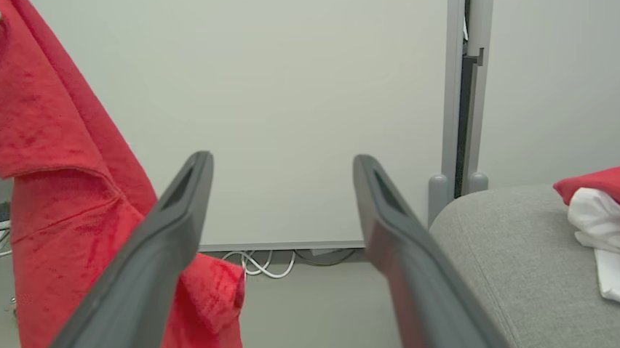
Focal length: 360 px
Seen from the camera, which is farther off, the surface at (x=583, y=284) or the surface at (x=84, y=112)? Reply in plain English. The surface at (x=583, y=284) is further away.
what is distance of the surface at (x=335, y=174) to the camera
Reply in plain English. That's 79.8 centimeters.
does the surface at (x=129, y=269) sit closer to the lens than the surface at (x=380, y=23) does Yep
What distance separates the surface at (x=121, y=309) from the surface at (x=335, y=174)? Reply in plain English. It's about 74.1 centimeters.
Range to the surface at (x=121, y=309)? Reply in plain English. Estimated at 6.3 centimeters.
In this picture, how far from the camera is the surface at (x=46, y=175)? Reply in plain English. 16.3 centimeters or so.
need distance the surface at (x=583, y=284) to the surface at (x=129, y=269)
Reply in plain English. Close to 38.4 centimeters.
